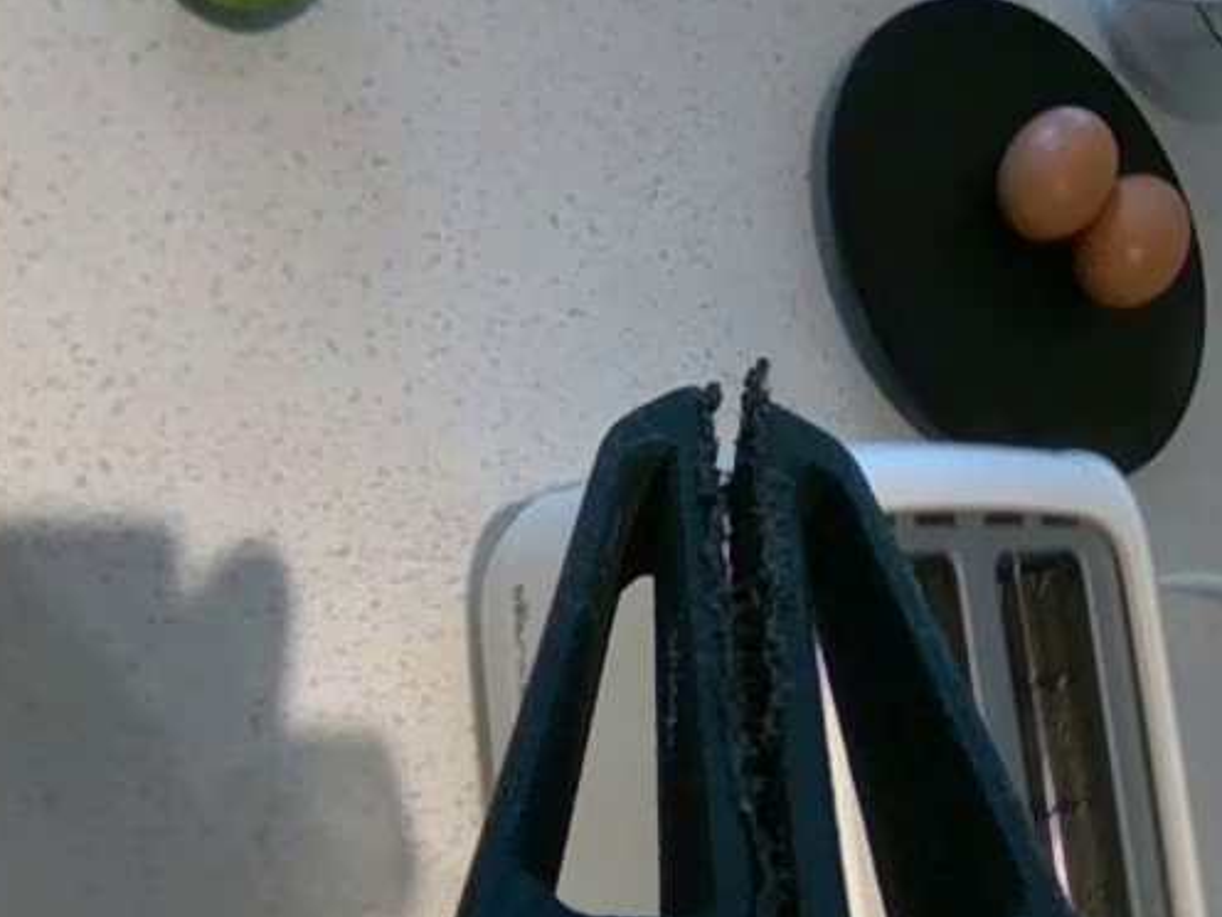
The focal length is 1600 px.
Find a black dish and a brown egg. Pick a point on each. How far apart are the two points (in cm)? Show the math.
Black dish: pixel (1013, 368), depth ~ 57.2 cm
Brown egg: pixel (1058, 171), depth ~ 58.0 cm
Offset across the image ~ 7.5 cm
Depth offset = 58.0 - 57.2 = 0.8 cm
Total distance = sqrt(offset across the image**2 + depth offset**2) = sqrt(7.5**2 + 0.8**2) = 7.5 cm
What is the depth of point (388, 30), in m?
0.49
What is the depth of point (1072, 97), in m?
0.63
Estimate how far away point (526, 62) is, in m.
0.52
